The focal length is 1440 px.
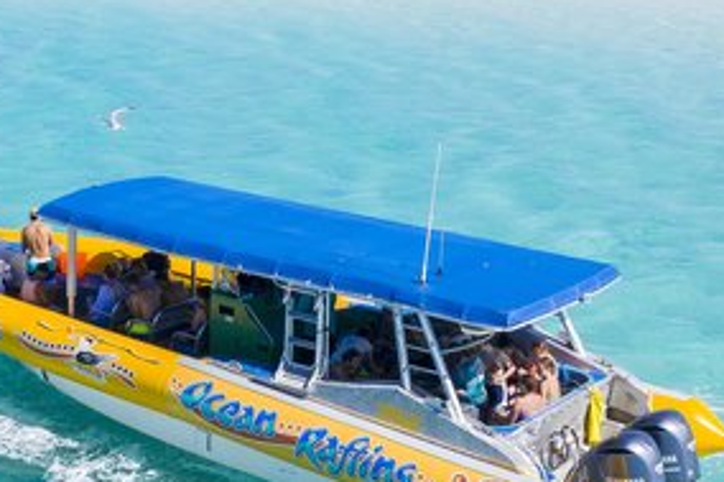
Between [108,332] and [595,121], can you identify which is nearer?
[108,332]

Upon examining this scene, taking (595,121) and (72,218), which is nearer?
(72,218)

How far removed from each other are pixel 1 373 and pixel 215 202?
257 centimetres

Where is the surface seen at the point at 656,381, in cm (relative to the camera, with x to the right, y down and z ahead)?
(262, 124, 1301)

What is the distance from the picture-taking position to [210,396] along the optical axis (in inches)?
423

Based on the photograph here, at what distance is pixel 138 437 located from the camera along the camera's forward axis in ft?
37.6

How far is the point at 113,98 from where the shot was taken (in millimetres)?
23325

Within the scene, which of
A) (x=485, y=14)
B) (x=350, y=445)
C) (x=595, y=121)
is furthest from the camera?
(x=485, y=14)

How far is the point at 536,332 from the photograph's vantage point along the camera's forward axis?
1088cm

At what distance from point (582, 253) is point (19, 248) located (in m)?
6.17

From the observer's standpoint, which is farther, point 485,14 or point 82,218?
point 485,14

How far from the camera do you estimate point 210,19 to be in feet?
99.3

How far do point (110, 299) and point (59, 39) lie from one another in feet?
56.5

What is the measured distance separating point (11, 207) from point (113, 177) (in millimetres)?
1657

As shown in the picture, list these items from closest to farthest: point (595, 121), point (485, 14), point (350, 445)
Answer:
point (350, 445) → point (595, 121) → point (485, 14)

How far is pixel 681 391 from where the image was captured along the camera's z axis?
12.8 m

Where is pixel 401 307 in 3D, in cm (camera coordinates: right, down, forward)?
(27, 46, 1008)

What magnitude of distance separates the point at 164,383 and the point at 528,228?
702 centimetres

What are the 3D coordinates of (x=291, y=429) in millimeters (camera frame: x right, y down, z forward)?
(-499, 1334, 10302)

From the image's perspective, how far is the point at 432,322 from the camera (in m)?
10.4

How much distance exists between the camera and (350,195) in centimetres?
1807

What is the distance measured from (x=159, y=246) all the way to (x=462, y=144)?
393 inches

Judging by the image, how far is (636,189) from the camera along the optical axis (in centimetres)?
1858
